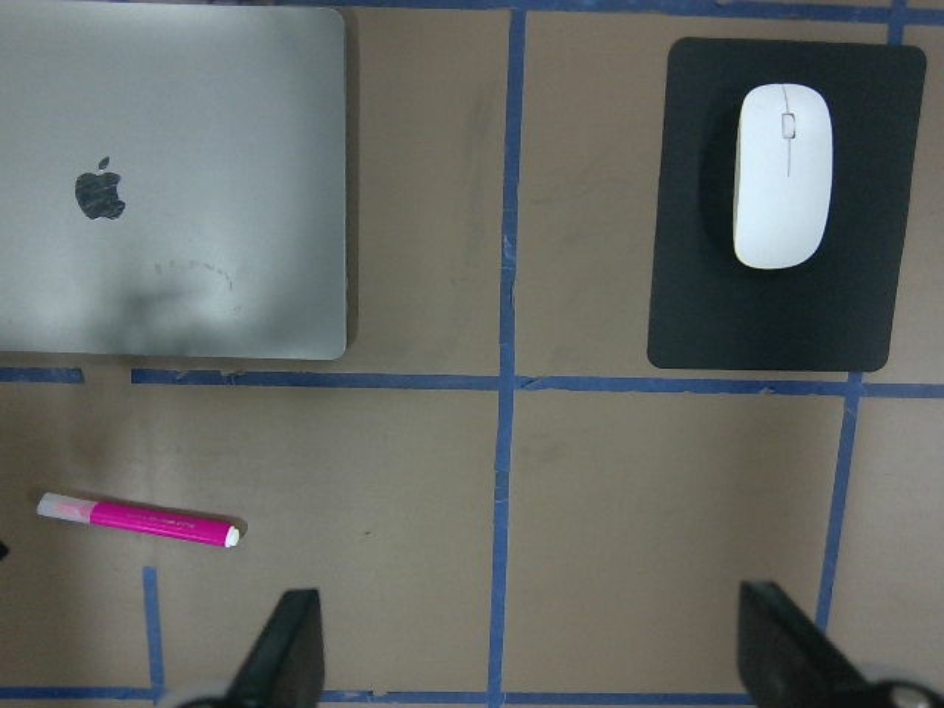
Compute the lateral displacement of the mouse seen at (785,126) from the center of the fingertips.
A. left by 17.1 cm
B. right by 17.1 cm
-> B
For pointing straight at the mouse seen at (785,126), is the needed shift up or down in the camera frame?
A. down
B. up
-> B
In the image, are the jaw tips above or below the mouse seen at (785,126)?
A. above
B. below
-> B
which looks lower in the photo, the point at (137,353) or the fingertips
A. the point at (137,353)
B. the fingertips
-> B
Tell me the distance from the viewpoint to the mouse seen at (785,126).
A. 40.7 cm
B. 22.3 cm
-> A
